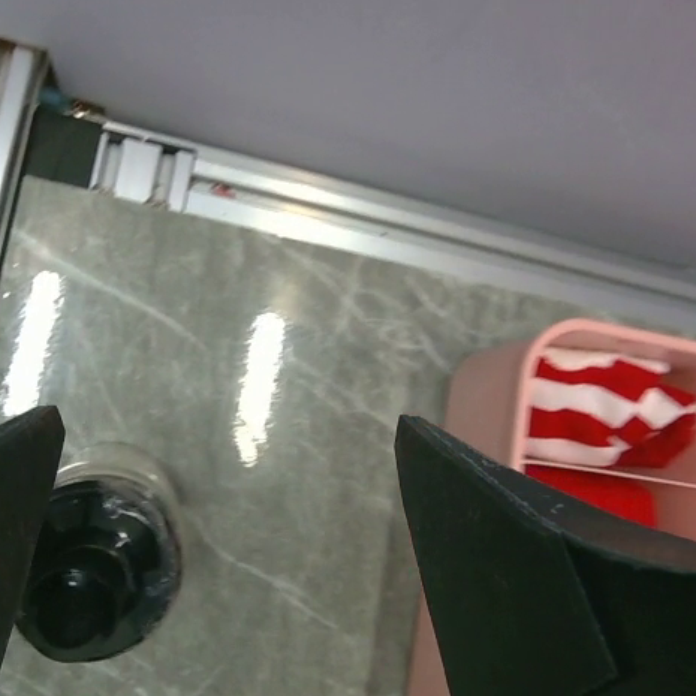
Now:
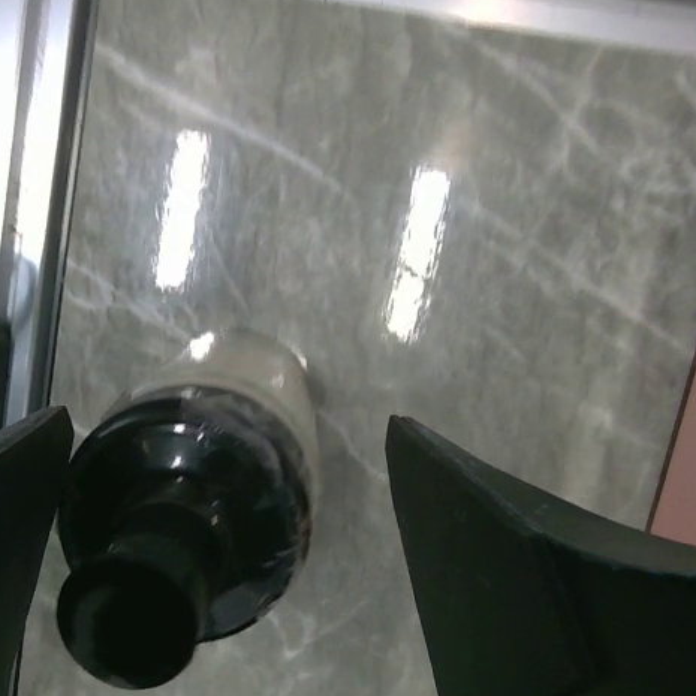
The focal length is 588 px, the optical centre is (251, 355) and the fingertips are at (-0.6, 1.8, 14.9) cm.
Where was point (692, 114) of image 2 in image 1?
[417, 301]
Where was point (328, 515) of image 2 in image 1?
[188, 594]
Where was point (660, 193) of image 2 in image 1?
[405, 349]
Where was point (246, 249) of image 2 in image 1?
[124, 382]
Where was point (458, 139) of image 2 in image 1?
[275, 309]
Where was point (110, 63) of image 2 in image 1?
[23, 243]
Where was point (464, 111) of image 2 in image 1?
[279, 291]
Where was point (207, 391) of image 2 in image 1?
[111, 477]
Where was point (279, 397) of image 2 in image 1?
[159, 485]
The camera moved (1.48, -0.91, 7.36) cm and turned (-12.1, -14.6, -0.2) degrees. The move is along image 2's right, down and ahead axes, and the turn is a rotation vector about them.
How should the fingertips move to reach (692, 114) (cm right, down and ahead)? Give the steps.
Same point in image 1: (417, 301)
Lens distortion: small
With the camera's turn undone = (417, 301) rotated by (12.1, 14.6, 0.2) degrees = (609, 157)
Parallax in x = 609 − 692 = -83 px
Pixels from centre = 609 − 251 = 358 px
Depth = (focal length × move right − pixels from centre × move ahead) ÷ parallax = (588 × 1.48 − 358 × 7.36) ÷ (-83) = (870.24 − 2634.88) ÷ (-83) = -1764.64 ÷ (-83) = 21.3 cm
Right of the camera ≈ 16.2 cm
Down from the camera ≈ -8.8 cm
Offset = (right, down, depth) − fingertips = (16.2, -8.8, 21.3) − (-0.6, 1.8, 14.9) = (16.8, -10.6, 6.4) cm
Is that point where the fingertips would close? no
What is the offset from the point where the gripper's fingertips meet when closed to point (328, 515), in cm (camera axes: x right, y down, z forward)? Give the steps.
Same point in image 1: (188, 594)
Lens distortion: small
With the camera's turn undone = (188, 594) rotated by (12.1, 14.6, 0.2) degrees = (338, 459)
Parallax in y = 459 − 515 = -56 px
Pixels from centre = 459 − 355 = 104 px
Depth = (focal length × move down − pixels from centre × move ahead) ÷ parallax = (588 × (-0.91) − 104 × 7.36) ÷ (-56) = (-535.08 − 765.44) ÷ (-56) = -1300.52 ÷ (-56) = 23.2 cm
Right of the camera = (x − centre x) × depth ÷ focal length = (328 − 251) × 23.2 ÷ 588 = 3.0 cm
Down from the camera = (y − centre y) × depth ÷ focal length = (515 − 355) × 23.2 ÷ 588 = 6.3 cm
Offset = (right, down, depth) − fingertips = (3.0, 6.3, 23.2) − (-0.6, 1.8, 14.9) = (3.6, 4.5, 8.3) cm
Is that point where the fingertips would close? no
